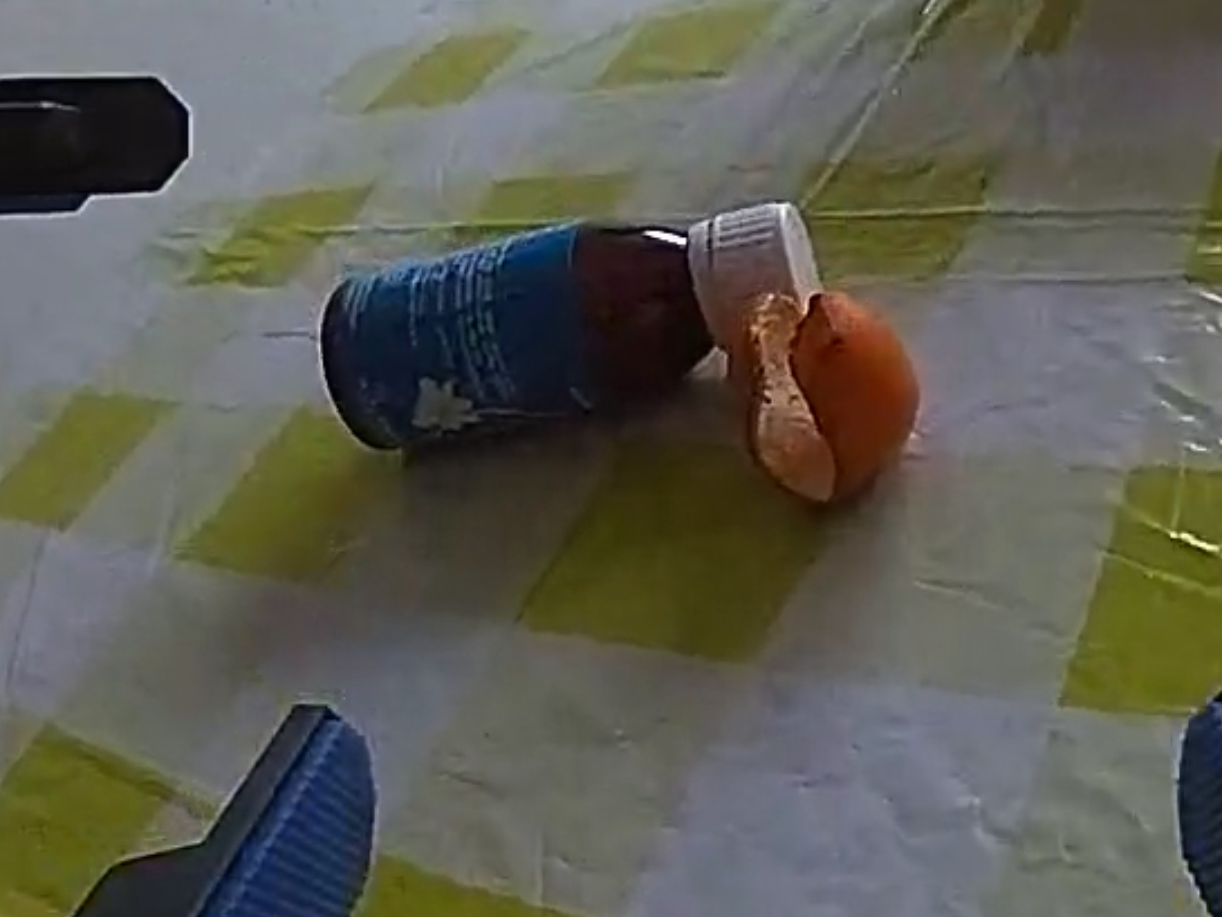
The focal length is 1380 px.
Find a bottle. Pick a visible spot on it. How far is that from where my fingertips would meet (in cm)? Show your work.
Where the fingertips would meet: pixel (789, 738), depth: about 12.9 cm
Bottle: pixel (545, 323), depth: about 29.2 cm
Forward = object depth - fingertip depth = 29.2 - 12.9 = 16.3 cm
Right of the fingertips: about -5.1 cm
Down from the fingertips: about -4.4 cm
Straight-line distance = sqrt(forward^2 + right^2 + down^2) = sqrt(16.3^2 + (-5.1)^2 + (-4.4)^2) = 17.6 cm
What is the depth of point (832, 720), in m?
0.227
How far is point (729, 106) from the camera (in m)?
0.428
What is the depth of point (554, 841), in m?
0.224
